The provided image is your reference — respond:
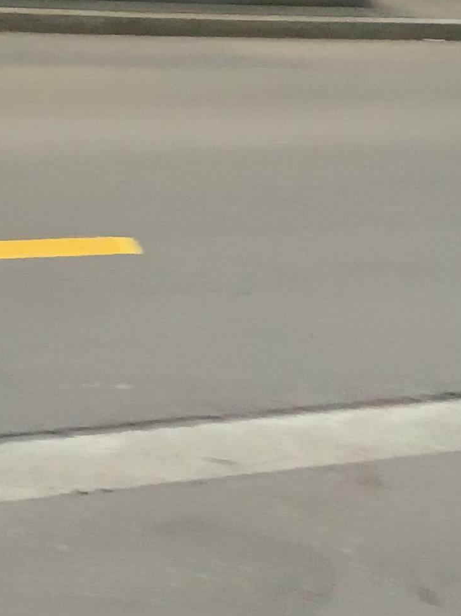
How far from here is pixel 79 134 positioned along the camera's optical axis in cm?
479

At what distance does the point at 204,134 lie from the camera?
4.96 metres

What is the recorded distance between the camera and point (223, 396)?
2878 millimetres

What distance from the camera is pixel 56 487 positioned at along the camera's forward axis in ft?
7.48

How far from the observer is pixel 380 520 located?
2302mm

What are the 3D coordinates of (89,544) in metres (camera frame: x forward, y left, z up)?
(2.10, 0.30, -0.50)

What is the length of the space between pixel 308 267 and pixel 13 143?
1.62 meters

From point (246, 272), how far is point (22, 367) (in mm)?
1055

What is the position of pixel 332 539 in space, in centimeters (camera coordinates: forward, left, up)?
(222, -22, -51)

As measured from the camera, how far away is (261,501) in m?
2.32

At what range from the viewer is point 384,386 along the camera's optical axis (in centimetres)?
301

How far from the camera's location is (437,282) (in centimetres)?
377

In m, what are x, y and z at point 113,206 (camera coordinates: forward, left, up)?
(4.06, 0.47, 0.41)

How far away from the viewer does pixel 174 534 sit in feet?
7.10
